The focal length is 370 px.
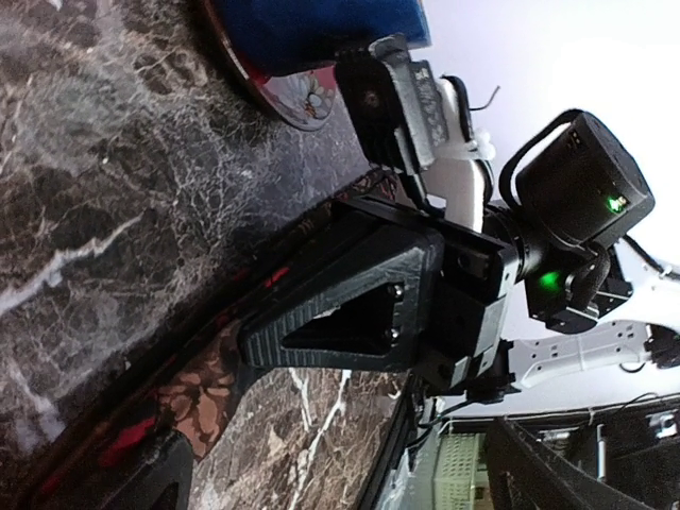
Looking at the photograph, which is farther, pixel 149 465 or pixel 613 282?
pixel 613 282

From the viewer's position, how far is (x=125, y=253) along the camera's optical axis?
0.335ft

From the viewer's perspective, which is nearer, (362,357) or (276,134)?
(362,357)

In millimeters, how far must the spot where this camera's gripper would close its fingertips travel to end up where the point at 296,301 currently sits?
56

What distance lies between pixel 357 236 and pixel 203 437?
9.8 centimetres

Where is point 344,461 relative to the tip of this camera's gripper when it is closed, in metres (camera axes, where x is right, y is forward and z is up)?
(0.008, 0.152, -0.100)

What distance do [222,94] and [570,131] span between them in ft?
0.568

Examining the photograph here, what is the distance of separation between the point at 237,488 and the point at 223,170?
140mm

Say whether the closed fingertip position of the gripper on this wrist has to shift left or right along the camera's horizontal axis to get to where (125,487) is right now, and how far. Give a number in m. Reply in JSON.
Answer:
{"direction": "left", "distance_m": 0.047}

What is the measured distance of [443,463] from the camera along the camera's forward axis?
2.176 feet

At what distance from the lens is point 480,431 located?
710mm

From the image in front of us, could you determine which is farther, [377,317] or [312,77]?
[312,77]

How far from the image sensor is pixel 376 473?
310mm

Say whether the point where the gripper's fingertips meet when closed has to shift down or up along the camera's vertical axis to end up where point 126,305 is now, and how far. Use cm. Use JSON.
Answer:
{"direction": "up", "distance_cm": 3.9}

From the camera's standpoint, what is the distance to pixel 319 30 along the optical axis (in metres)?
0.131

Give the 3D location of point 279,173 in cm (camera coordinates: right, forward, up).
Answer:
(-2.8, 19.8, 4.6)

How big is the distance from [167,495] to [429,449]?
0.630 m

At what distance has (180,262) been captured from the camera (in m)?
0.124

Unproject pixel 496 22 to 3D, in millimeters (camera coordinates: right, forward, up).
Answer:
(330, 571, 465)

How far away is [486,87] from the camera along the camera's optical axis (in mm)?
611

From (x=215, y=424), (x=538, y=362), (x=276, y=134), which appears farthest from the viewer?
(x=538, y=362)

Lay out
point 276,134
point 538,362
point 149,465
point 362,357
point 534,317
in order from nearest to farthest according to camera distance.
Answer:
point 149,465 → point 362,357 → point 276,134 → point 534,317 → point 538,362

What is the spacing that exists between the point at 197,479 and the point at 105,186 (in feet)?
0.357

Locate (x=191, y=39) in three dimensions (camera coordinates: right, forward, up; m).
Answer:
(-0.060, 0.132, 0.094)

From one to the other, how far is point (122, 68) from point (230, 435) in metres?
0.147

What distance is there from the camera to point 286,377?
18.4 centimetres

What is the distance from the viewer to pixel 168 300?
117 millimetres
